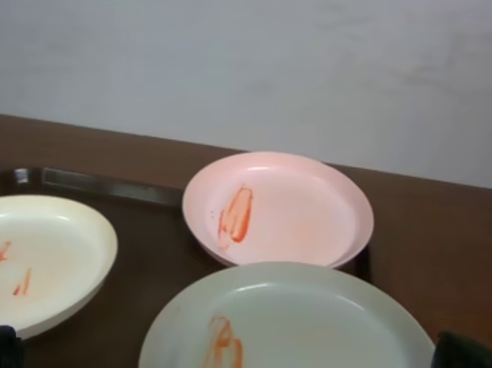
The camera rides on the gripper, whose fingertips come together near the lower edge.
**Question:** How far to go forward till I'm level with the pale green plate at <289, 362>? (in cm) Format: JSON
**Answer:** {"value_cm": 15}

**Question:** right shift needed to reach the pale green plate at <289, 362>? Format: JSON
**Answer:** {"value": true}

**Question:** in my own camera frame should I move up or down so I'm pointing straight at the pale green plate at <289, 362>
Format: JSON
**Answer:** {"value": "down"}

